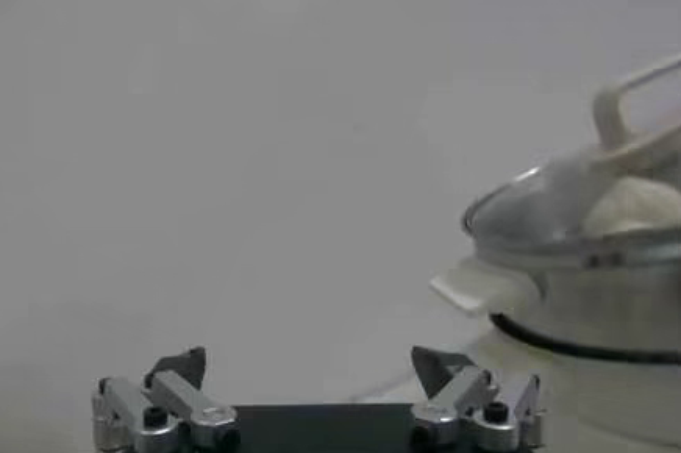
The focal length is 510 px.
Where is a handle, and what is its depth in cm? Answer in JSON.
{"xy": [484, 288], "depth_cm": 32.8}
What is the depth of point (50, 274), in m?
0.61
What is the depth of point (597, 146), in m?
0.47
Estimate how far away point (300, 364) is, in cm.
65.4
